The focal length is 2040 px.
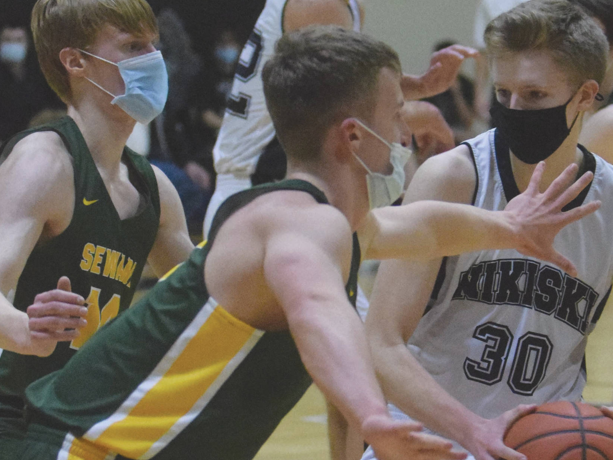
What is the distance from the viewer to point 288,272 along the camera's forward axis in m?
3.81

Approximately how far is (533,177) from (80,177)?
1.36 m

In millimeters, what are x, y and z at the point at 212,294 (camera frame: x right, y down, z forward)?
(-197, 134, 4267)

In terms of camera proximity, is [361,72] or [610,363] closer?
[361,72]

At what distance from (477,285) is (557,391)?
1.28ft

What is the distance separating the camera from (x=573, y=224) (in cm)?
586

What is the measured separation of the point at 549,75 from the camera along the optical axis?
5.82 meters

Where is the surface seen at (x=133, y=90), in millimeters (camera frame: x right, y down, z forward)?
(-528, -427, 6252)

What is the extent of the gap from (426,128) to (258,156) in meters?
2.19

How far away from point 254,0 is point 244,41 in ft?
2.70

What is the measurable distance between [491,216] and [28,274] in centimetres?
137

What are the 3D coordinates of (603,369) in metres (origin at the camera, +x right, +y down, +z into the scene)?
(1.88, 0.89, 12.98)

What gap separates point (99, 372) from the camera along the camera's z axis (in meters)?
4.47

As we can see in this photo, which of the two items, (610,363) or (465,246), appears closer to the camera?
(465,246)

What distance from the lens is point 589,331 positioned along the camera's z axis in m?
6.09

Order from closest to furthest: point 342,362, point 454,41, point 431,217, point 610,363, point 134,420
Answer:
point 342,362
point 134,420
point 431,217
point 610,363
point 454,41

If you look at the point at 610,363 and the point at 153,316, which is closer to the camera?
the point at 153,316

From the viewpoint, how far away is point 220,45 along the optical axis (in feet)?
77.7

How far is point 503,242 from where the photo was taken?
17.1 feet

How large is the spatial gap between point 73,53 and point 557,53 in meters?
1.49

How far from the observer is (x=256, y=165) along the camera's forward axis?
9727mm

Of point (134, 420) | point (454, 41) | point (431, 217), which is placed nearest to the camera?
point (134, 420)

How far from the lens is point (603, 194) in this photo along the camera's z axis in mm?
5875
